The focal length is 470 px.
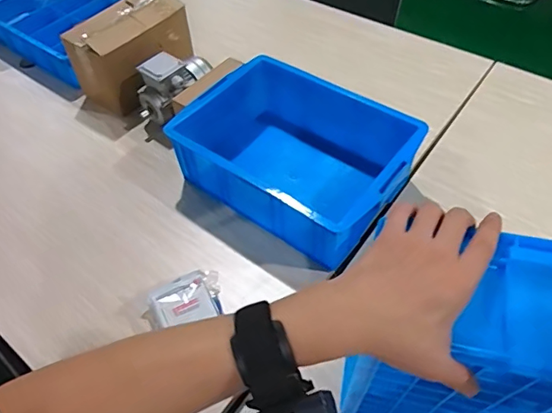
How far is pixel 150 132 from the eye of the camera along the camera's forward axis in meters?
1.17

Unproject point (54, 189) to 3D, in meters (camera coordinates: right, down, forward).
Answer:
(-0.508, -0.039, 1.075)

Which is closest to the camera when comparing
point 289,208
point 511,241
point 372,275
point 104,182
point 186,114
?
point 372,275

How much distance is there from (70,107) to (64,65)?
12.9 centimetres

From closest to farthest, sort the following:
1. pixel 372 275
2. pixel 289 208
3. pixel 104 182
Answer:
pixel 372 275, pixel 289 208, pixel 104 182

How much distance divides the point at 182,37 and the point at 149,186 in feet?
1.47

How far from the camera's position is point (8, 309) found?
1.00m

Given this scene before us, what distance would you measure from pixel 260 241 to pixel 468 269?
0.59 meters

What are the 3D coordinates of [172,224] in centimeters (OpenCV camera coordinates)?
(-20.5, 3.6, 93.6)

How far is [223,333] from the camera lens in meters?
0.32

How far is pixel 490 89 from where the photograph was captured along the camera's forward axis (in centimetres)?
112.7

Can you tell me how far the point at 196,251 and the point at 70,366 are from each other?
0.58m

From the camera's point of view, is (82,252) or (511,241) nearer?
(511,241)

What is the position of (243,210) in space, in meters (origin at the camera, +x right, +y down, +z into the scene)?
(-0.063, 0.006, 0.900)

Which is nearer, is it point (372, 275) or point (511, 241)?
point (372, 275)

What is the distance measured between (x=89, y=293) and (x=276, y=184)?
1.417 ft

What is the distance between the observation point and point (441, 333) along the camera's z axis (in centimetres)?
32.5

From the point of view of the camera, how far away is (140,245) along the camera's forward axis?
93.7cm

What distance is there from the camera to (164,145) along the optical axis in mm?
1111

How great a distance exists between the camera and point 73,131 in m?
1.19

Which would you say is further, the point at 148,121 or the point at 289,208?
the point at 148,121

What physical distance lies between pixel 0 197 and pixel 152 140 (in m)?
0.39

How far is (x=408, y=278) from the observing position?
1.089ft
